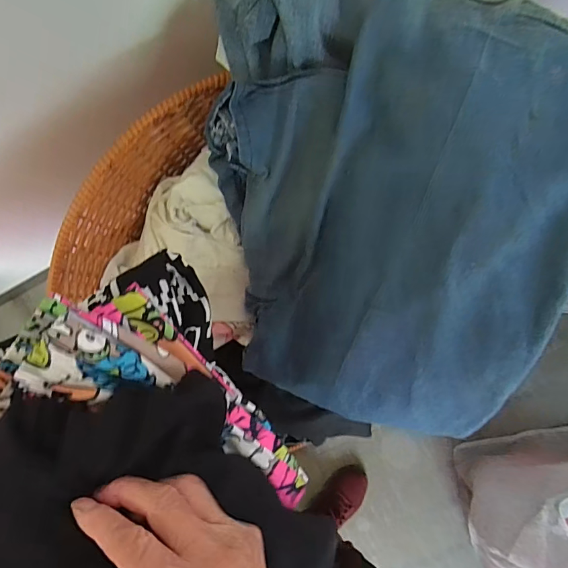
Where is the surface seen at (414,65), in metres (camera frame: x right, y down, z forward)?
(0.093, -0.158, 0.344)

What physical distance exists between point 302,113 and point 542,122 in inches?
6.98

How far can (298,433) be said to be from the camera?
613 mm

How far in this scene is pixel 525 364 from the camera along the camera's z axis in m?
0.335

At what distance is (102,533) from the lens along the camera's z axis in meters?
0.189

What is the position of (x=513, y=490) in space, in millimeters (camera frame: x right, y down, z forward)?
(396, 362, 753)

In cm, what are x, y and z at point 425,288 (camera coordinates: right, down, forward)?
(10.8, 0.6, 34.5)

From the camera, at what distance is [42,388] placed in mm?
240

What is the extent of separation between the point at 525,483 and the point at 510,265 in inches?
23.59

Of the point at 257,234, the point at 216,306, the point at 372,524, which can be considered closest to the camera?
the point at 257,234

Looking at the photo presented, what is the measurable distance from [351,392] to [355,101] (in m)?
0.243

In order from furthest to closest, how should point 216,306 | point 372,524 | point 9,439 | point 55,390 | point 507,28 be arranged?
point 372,524 → point 216,306 → point 507,28 → point 55,390 → point 9,439

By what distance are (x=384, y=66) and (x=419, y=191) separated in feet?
0.320

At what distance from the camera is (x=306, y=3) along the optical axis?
1.142 ft

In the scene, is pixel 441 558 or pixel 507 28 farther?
pixel 441 558

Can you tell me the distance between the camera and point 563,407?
101.3 cm

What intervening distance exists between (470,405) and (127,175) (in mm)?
377

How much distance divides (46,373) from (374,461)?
91.8 centimetres

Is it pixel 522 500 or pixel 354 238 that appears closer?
pixel 354 238

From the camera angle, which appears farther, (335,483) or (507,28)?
(335,483)

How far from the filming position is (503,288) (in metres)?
0.335

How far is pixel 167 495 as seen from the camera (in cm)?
20.5

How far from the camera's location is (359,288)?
37.2cm
